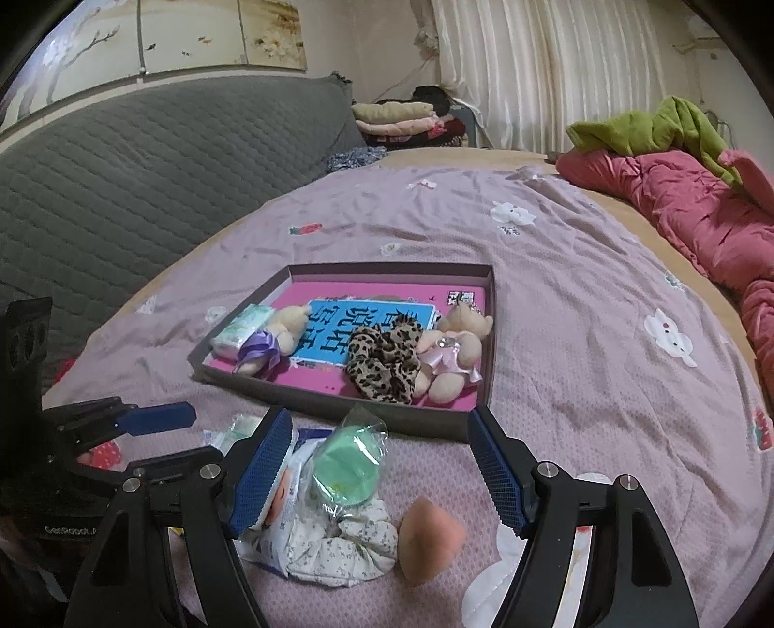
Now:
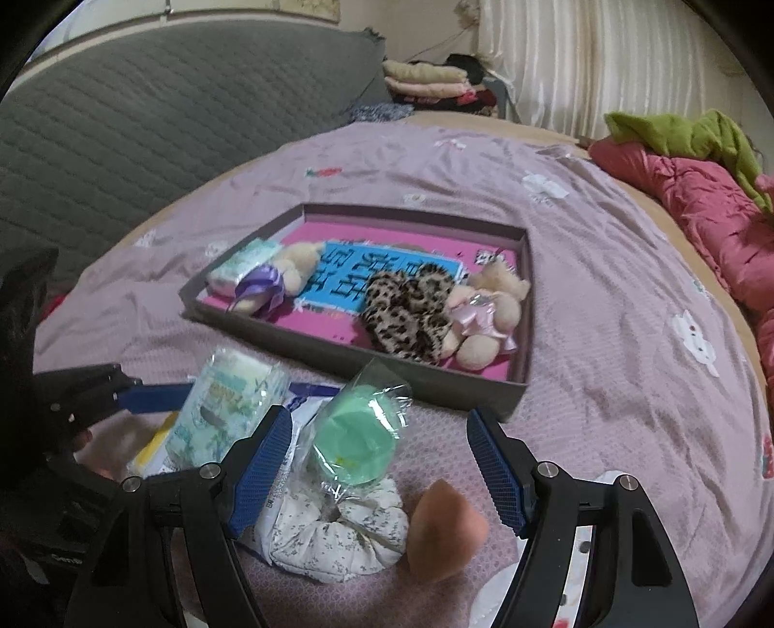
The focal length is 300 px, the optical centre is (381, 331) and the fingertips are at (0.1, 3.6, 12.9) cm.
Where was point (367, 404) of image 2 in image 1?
[352, 440]
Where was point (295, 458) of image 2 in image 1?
[300, 488]
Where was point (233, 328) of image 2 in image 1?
[239, 387]
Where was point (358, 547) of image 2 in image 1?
[358, 557]
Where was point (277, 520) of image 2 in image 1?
[289, 539]
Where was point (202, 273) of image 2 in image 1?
[206, 339]
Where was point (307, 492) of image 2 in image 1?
[313, 516]
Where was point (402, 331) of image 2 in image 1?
[378, 379]
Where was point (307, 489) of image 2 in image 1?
[313, 514]
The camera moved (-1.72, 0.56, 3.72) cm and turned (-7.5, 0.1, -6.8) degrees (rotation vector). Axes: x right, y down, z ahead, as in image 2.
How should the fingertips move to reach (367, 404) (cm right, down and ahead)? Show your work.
Match in image 1: (352, 440)
Lens distortion: too large to triangulate
Depth ≈ 13.6 cm
Right of the camera = (x - centre x) · depth / focal length = (367 - 381) · 13.6 / 300 = -0.6 cm
Down from the camera = (y - centre y) · depth / focal length = (404 - 331) · 13.6 / 300 = 3.3 cm
Offset = (right, down, depth) - fingertips = (-0.6, 3.3, 13.6) - (0.1, 3.6, 12.9) = (-0.7, -0.3, 0.7) cm
If I closed now, would that point be between the fingertips? maybe
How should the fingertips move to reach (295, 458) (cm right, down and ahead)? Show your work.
Match in image 1: (300, 488)
Lens distortion: too large to triangulate
Depth ≈ 13.6 cm
Right of the camera ≈ -4.3 cm
Down from the camera ≈ 6.4 cm
Offset = (right, down, depth) - fingertips = (-4.3, 6.4, 13.6) - (0.1, 3.6, 12.9) = (-4.4, 2.8, 0.7) cm
If I closed now, would that point be between the fingertips? no
